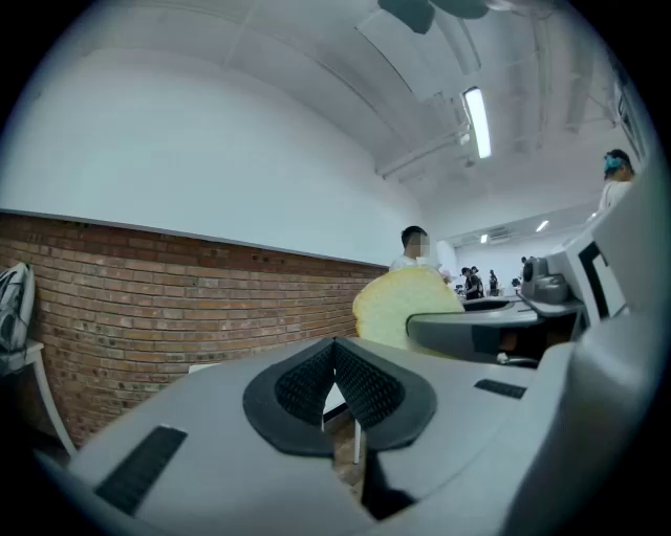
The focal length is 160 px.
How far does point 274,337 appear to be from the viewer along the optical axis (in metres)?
0.912

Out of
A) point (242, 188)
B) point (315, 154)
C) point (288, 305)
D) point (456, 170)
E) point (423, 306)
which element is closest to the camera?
point (423, 306)

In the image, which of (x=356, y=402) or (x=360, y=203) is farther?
(x=360, y=203)

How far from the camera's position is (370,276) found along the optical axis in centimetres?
168.9

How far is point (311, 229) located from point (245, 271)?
509 mm

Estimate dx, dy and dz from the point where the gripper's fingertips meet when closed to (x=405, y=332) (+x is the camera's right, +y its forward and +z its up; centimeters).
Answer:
(6.2, 3.3, -1.4)

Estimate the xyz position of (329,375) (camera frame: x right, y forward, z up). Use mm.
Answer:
(-3, 93, -74)

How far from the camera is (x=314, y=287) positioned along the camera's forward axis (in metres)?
1.176

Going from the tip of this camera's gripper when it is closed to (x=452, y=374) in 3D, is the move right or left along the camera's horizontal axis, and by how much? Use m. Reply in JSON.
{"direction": "right", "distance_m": 0.045}

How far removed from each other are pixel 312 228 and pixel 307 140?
841 millimetres

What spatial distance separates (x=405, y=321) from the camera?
0.475ft

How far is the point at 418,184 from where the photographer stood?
271.3 cm

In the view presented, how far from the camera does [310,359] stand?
7.8cm

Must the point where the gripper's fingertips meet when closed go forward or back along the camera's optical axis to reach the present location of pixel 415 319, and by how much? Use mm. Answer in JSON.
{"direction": "forward", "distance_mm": 21}

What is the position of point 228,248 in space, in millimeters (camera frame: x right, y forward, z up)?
(-611, 806, 95)

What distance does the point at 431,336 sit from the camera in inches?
4.50

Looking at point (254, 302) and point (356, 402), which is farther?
point (254, 302)

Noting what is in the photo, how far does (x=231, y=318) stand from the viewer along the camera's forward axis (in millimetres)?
765

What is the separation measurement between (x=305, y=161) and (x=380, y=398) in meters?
1.399

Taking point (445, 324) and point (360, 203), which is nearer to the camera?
point (445, 324)

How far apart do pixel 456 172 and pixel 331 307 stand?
131.06 inches

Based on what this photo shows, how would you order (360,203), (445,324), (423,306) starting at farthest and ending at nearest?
(360,203)
(423,306)
(445,324)

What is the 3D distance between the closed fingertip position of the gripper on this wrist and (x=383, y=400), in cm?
5.5

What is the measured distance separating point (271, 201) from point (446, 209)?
3534mm

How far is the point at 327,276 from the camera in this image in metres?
1.282

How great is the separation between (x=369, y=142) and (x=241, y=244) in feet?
6.954

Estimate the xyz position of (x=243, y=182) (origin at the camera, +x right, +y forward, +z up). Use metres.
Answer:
(-0.520, 0.772, 0.473)
